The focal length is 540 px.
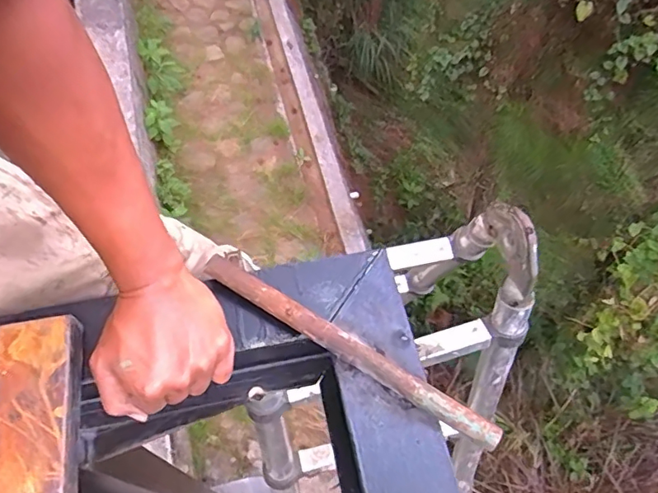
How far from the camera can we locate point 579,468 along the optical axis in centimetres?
235.5

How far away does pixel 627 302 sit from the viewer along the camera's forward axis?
7.082 ft

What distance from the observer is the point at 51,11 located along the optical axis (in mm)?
300

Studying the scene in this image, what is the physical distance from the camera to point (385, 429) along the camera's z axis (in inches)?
17.14

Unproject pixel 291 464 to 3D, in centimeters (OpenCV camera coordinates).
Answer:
(-6.8, 39.4, 96.6)

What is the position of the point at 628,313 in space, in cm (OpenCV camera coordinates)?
(122.1, 27.4, 218.0)

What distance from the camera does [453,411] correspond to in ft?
1.397

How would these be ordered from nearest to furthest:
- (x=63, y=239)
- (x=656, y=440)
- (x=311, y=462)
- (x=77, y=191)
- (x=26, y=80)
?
(x=26, y=80)
(x=77, y=191)
(x=63, y=239)
(x=311, y=462)
(x=656, y=440)

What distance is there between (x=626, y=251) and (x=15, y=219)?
2.283 m

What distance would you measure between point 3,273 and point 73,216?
0.641 feet

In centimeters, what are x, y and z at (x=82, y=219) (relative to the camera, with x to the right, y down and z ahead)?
(-17.7, -1.9, 38.4)

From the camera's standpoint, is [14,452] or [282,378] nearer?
[14,452]

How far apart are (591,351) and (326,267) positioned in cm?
252.4

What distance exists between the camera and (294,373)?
594 millimetres

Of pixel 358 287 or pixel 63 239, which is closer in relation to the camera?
pixel 358 287

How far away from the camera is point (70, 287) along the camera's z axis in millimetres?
577

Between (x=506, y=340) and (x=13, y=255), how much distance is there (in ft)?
2.242

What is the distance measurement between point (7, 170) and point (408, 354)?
0.444m

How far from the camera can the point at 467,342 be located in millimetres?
836

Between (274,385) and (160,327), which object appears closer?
(160,327)

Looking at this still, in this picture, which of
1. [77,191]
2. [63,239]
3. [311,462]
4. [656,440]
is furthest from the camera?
[656,440]

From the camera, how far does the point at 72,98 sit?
33.7cm

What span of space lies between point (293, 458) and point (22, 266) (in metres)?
0.617
